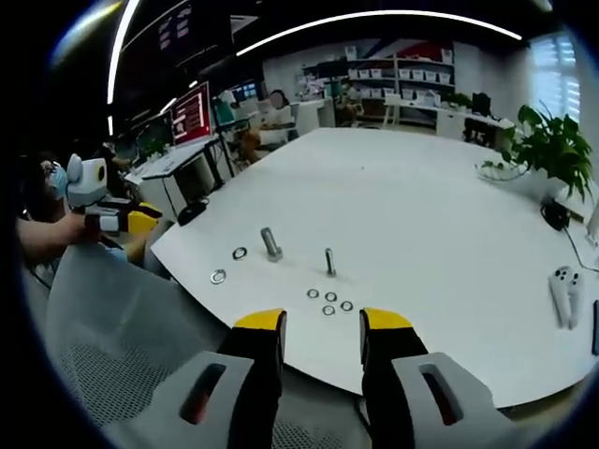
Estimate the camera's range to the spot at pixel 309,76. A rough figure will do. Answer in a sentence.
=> The distance from the camera to the spot at pixel 309,76 is 4.2 m.
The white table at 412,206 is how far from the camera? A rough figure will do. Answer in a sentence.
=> From the lens, the white table at 412,206 is about 0.4 m away.
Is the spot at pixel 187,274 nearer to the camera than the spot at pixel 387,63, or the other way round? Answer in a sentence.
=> Between the spot at pixel 387,63 and the spot at pixel 187,274, the one that comes first in depth is the spot at pixel 187,274.
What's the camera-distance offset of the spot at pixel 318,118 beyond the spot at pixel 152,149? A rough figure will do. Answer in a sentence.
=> The spot at pixel 318,118 is farther from the camera than the spot at pixel 152,149 by 1.3 m.
